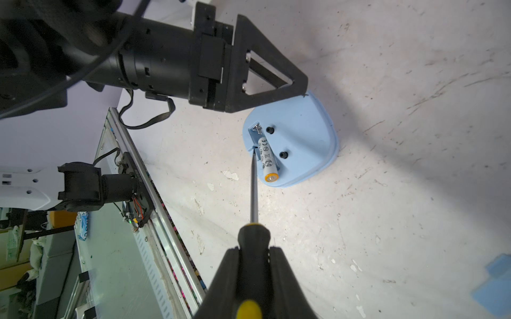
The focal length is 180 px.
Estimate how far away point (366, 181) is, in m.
0.173
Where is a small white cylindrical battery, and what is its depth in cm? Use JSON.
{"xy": [270, 174], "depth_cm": 17.7}
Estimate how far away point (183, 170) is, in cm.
34.9
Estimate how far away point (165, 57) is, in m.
0.141
